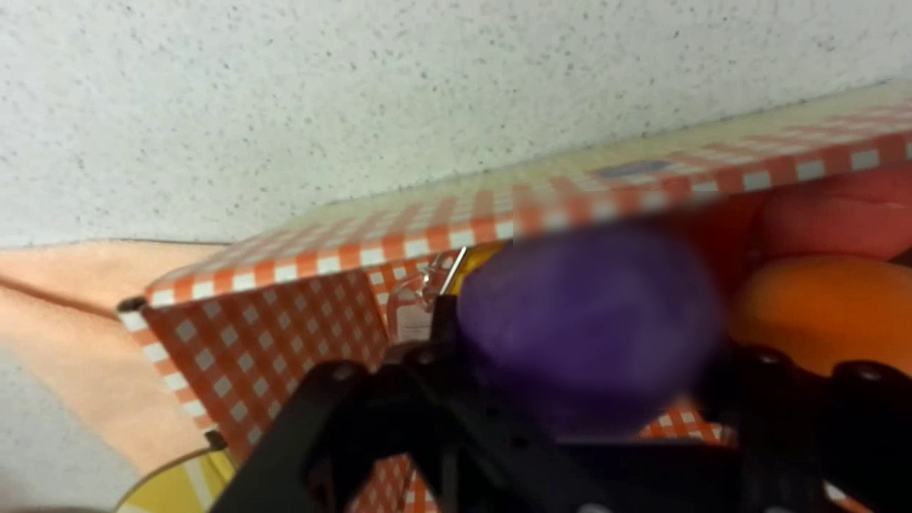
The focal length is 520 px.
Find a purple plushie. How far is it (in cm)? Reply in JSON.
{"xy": [591, 313], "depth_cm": 12.8}
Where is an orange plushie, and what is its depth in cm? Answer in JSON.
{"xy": [830, 313], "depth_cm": 14.6}
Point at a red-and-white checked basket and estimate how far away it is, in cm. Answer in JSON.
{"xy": [270, 349], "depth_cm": 17.5}
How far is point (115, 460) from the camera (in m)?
0.318
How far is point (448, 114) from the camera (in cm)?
20.5
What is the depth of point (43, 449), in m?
0.317
